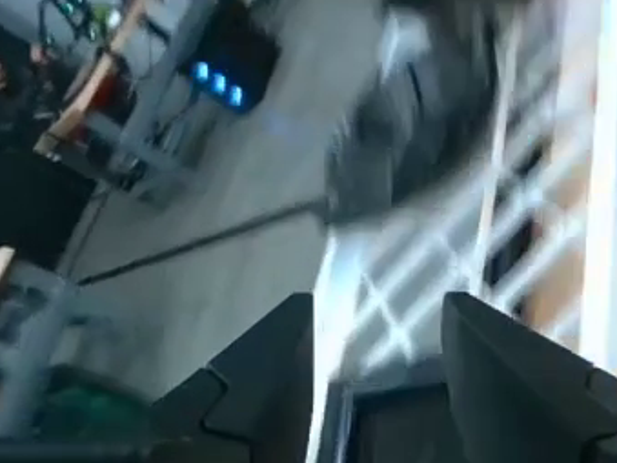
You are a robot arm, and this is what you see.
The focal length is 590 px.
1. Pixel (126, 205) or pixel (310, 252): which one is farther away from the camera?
pixel (126, 205)
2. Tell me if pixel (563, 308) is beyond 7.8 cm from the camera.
yes
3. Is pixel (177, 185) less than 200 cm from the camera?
no
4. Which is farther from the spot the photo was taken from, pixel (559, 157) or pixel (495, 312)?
pixel (559, 157)
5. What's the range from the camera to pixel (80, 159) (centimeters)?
approximately 343 cm
